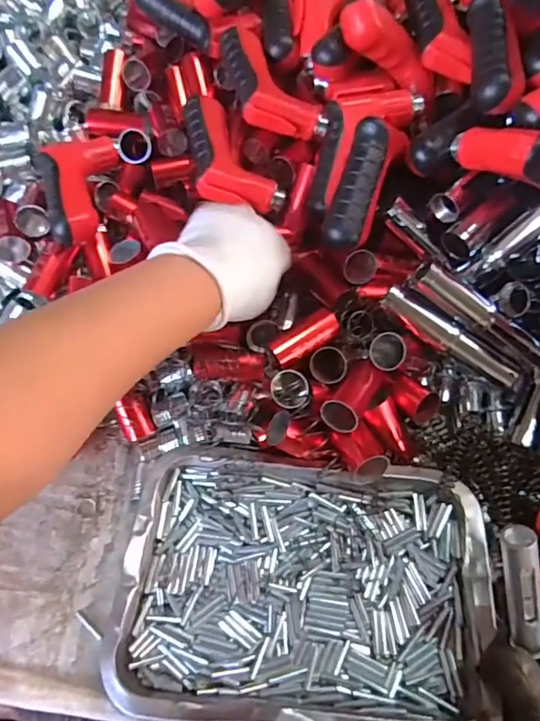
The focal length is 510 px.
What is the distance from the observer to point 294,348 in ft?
1.362

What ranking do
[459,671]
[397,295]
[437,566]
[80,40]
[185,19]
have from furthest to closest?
1. [80,40]
2. [185,19]
3. [397,295]
4. [437,566]
5. [459,671]

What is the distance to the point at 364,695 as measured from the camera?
1.099ft

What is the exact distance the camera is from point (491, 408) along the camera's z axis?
0.429m

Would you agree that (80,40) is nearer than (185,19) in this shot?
No

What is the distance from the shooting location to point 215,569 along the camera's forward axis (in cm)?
38.0

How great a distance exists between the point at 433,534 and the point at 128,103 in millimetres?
521

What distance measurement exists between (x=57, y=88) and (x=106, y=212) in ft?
0.525

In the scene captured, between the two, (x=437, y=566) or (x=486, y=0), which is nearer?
(x=437, y=566)

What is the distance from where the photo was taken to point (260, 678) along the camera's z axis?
0.341 meters

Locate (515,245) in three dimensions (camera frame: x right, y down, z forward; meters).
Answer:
(0.198, -0.093, 0.411)

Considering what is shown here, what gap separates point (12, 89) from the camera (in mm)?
544

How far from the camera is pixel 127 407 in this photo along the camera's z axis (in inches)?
17.36

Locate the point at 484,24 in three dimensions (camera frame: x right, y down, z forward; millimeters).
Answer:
(180, -282, 427)

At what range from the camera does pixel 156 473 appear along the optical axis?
0.409m

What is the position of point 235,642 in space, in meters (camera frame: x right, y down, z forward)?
(-0.024, 0.195, 0.352)

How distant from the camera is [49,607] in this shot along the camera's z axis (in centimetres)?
38.2

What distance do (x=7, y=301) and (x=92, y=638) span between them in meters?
0.315

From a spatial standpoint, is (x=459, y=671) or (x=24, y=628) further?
(x=24, y=628)

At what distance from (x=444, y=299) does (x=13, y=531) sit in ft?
1.313

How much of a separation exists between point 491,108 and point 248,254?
0.239 metres

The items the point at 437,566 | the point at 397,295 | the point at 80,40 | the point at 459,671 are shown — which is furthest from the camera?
the point at 80,40

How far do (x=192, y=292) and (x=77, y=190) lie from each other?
0.207 metres
